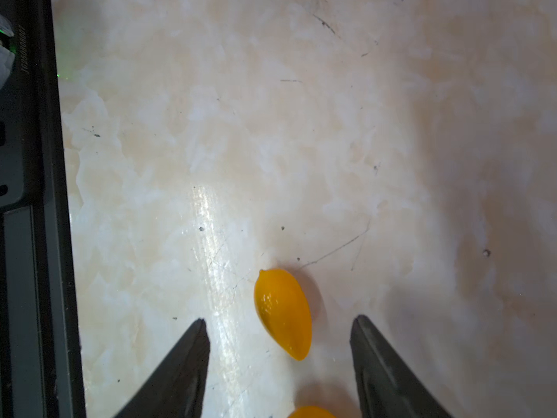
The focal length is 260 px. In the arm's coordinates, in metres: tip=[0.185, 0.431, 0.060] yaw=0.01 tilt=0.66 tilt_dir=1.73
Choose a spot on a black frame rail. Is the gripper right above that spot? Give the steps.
Black frame rail: at (17, 243)
Going straight down, the gripper lands at: (288, 318)
Offset right in the picture: about -0.175 m
Offset up in the picture: about 0.029 m
Picture right, in the arm's axes = (cos(yaw), sin(yaw)) = (cos(0.01), sin(0.01)) = (1.000, 0.010)
Picture up, in the arm's axes = (-sin(yaw), cos(yaw)) = (-0.010, 1.000)
Move = offset right * picture right + offset up * picture up = -0.175 * (1.000, 0.010) + 0.029 * (-0.010, 1.000) = (-0.175, 0.027) m
New position = tip + move = (0.185, 0.431) + (-0.175, 0.027) = (0.010, 0.458) m
Length of the move = sqrt((-0.175)^2 + 0.027^2) = 0.177 m
Lined up (within 0.02 m)? 0.177 >= 0.02, so no
